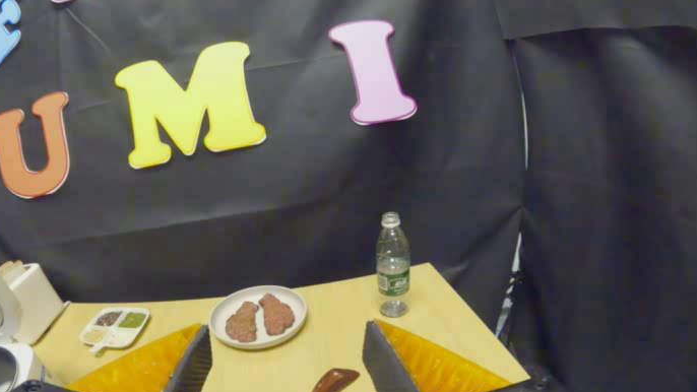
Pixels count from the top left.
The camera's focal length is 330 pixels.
(1) How far off is the table at (443, 307) from whoever took this picture in cm? Tell me briefly.
Solution: 60.7 cm.
(2) From where the camera stands, is point (169, 276) or point (312, 325) closer? Answer in a sentence.
Solution: It's point (312, 325).
(3) Tell me how far into the scene point (112, 174) sits, measured from the camera. Measure in cm. Answer in a sentence.
Solution: The depth is 67.4 cm.
(4) I need to know if point (448, 86) is closer than 60 cm to the camera. (Y/N)
Solution: N
